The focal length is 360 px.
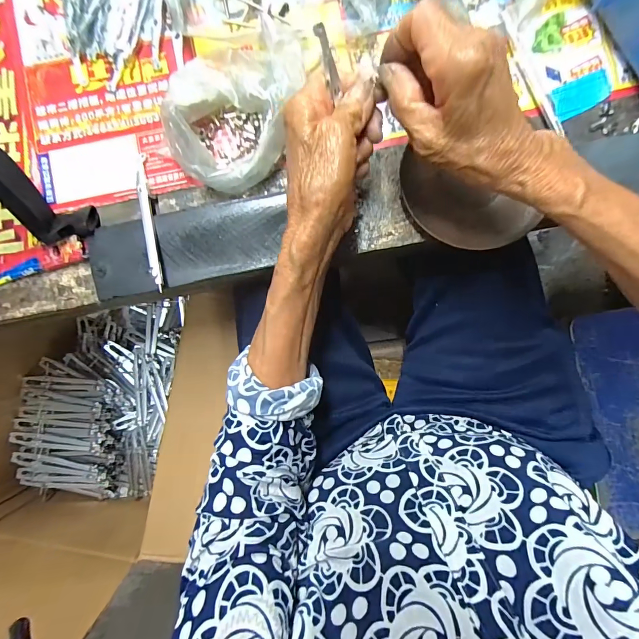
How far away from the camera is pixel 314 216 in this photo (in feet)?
0.686

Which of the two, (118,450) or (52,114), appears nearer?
(52,114)

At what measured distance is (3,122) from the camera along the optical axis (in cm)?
31.0

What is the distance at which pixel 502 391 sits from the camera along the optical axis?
1.166ft

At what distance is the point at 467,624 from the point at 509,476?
107 millimetres

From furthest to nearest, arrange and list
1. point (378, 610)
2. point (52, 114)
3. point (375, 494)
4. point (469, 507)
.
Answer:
point (52, 114) → point (375, 494) → point (469, 507) → point (378, 610)

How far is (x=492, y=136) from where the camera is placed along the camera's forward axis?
0.199 m

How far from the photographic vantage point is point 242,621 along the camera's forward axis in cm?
18.5

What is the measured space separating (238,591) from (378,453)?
151mm

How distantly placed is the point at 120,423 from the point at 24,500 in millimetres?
193

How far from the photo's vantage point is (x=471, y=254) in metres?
0.356

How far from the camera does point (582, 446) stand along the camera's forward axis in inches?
14.07

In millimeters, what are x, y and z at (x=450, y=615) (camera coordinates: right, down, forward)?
(66, 149, 181)

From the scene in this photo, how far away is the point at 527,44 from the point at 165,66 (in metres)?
0.303

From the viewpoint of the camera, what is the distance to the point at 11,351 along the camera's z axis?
0.545 meters

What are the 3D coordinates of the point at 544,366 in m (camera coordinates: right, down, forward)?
(0.217, 0.046, 0.349)

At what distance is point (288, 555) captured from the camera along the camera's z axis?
0.784 ft

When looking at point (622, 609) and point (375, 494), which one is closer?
point (622, 609)

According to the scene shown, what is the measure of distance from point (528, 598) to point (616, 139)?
33.5cm

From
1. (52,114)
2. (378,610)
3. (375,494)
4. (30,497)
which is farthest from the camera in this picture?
(30,497)

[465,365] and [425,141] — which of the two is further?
[465,365]

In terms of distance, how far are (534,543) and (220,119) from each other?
0.371 m

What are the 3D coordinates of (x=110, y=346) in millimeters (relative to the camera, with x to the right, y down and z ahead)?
(-339, 43, 582)
